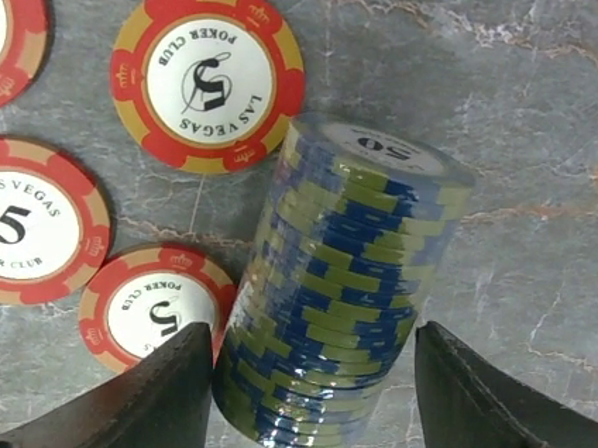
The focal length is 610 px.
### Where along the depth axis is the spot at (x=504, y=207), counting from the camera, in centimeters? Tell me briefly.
In camera coordinates, the spot at (x=504, y=207) has a depth of 16.1 centimeters.

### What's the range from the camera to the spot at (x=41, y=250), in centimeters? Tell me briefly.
From the viewpoint of this photo, the spot at (x=41, y=250) is 14.0 centimeters away.

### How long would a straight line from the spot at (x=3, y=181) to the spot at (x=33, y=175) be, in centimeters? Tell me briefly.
Straight-line distance, the spot at (x=3, y=181) to the spot at (x=33, y=175): 0.6 centimeters.

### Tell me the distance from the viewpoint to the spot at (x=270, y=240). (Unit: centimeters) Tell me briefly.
The spot at (x=270, y=240) is at a depth of 12.5 centimeters.

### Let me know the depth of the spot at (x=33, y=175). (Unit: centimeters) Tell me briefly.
In camera coordinates, the spot at (x=33, y=175) has a depth of 13.2 centimeters.

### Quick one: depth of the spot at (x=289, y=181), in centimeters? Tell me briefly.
The spot at (x=289, y=181) sits 12.0 centimeters from the camera.

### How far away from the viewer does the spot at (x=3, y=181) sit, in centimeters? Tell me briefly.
From the lens, the spot at (x=3, y=181) is about 13.2 centimeters away.

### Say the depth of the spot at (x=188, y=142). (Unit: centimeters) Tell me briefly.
Looking through the camera, the spot at (x=188, y=142) is about 13.6 centimeters away.

